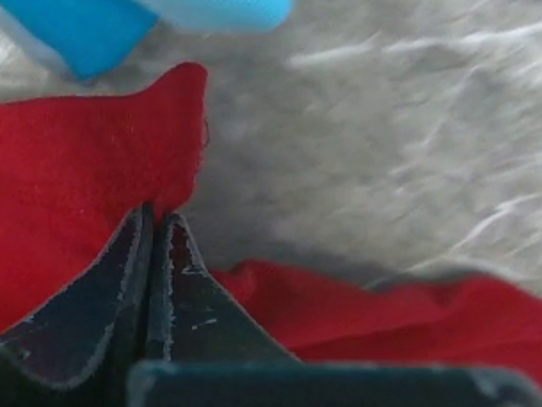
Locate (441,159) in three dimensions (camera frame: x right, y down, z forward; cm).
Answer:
(5.2, -1.4, 22.2)

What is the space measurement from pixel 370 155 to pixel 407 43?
0.04 metres

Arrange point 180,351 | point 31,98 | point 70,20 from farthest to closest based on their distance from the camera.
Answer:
point 31,98, point 70,20, point 180,351

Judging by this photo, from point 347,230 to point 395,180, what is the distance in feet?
0.07

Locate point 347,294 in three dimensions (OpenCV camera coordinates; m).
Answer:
(0.023, 0.028, 0.226)

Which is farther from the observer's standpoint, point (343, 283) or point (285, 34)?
point (343, 283)

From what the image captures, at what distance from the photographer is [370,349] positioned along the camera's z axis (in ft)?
0.76

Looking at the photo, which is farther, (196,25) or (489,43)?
(489,43)

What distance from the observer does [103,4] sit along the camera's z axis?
0.492 feet

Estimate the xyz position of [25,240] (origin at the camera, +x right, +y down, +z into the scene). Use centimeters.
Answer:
(-7.4, 1.1, 20.6)

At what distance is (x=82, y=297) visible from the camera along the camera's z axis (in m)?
0.09

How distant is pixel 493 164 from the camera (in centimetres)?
22.6

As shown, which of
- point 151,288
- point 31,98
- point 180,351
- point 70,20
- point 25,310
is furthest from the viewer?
point 25,310

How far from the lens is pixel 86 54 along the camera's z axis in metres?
0.16

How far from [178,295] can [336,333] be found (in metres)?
0.14

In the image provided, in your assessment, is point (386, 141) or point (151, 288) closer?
point (151, 288)

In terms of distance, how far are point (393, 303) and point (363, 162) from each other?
4.6 cm

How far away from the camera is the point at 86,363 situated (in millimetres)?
71

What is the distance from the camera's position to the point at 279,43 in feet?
0.66

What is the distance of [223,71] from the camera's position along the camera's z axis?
0.20 meters

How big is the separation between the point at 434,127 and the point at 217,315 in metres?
0.14

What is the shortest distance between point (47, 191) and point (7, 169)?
0.54 inches

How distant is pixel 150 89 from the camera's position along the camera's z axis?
0.636 ft
